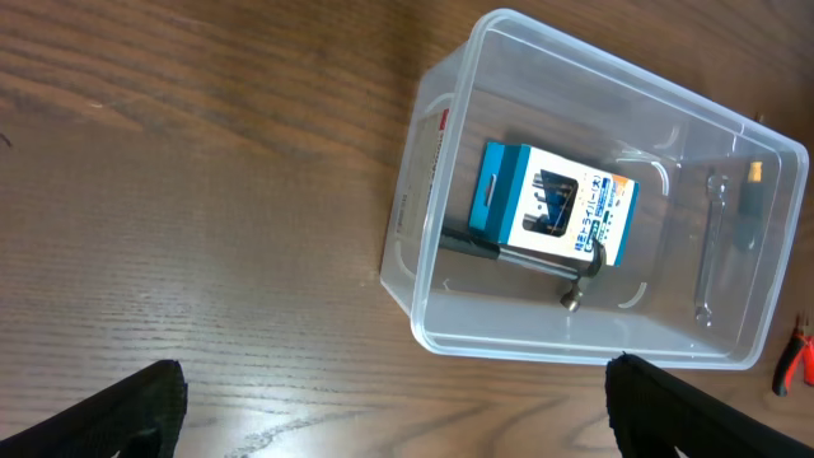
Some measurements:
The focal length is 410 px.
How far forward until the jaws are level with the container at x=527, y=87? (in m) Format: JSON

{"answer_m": 0.258}

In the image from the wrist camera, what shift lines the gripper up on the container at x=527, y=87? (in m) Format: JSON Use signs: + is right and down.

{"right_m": 0.088, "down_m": -0.032}

